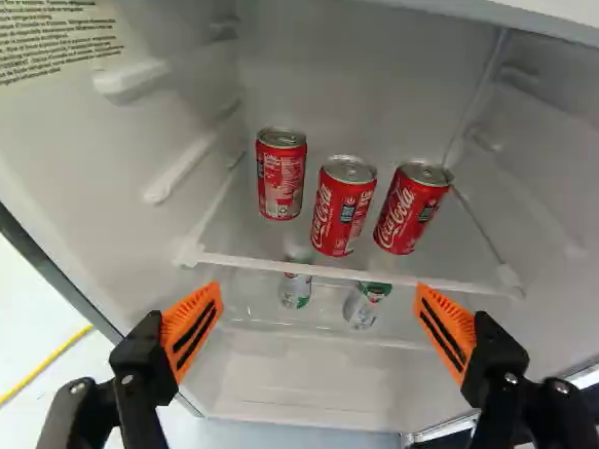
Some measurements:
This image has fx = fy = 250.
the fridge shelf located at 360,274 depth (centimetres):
27.2
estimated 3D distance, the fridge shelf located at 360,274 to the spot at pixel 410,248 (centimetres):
7.3
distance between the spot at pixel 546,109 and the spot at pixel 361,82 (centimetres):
24.2
